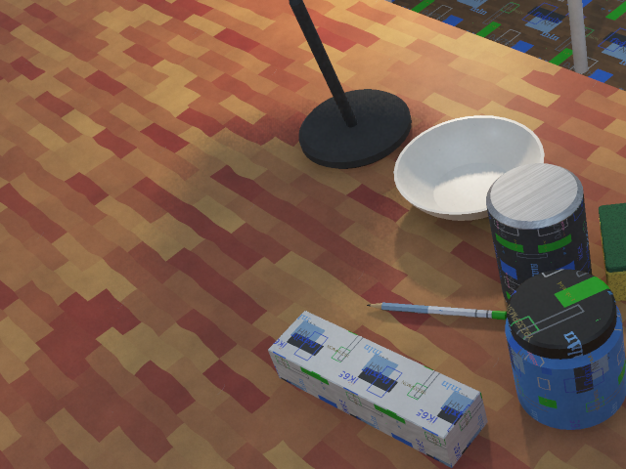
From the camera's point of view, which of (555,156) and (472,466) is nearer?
(472,466)

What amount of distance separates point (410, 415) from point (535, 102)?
1.386 feet

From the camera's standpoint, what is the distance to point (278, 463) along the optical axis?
2.775 feet

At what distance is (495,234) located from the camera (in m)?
0.847

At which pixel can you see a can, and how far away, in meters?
[537, 223], 0.812 meters

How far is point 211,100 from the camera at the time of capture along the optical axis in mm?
1236

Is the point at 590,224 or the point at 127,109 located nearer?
the point at 590,224

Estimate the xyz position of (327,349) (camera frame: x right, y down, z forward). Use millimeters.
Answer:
(11, 92, 867)

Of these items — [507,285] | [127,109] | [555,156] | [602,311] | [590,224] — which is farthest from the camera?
[127,109]

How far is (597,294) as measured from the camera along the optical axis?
0.764 meters

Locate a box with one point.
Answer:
(380,387)

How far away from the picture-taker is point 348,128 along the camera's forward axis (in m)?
1.105

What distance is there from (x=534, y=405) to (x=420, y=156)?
31.9 cm

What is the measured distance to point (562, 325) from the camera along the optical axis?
2.465 feet

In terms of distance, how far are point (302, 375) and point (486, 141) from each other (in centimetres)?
31.5

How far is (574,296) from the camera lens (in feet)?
2.519

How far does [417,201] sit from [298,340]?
195 mm

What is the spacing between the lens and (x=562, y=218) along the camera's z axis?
81.1 centimetres

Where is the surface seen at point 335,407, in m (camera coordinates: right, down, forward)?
(0.018, 0.139, 0.872)
